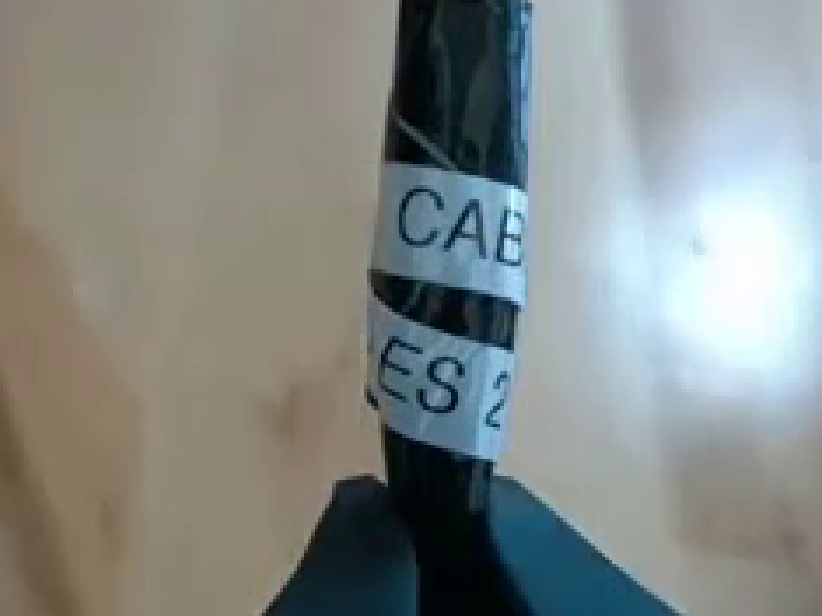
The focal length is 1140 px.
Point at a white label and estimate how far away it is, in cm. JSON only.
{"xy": [449, 215], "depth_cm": 9.1}
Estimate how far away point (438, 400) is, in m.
0.092
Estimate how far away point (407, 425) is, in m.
0.093
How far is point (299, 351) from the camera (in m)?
0.237
